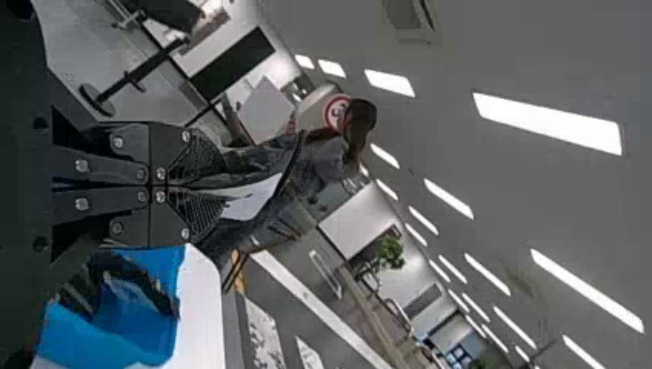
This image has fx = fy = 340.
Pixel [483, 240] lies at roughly 219.3 inches from the camera.
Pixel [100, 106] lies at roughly 110.1 inches from the camera.
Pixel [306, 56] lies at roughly 320.2 inches from the camera.
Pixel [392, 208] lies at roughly 354.7 inches from the camera.
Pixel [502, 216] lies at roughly 172.4 inches from the camera.
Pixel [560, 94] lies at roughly 89.3 inches from the camera.
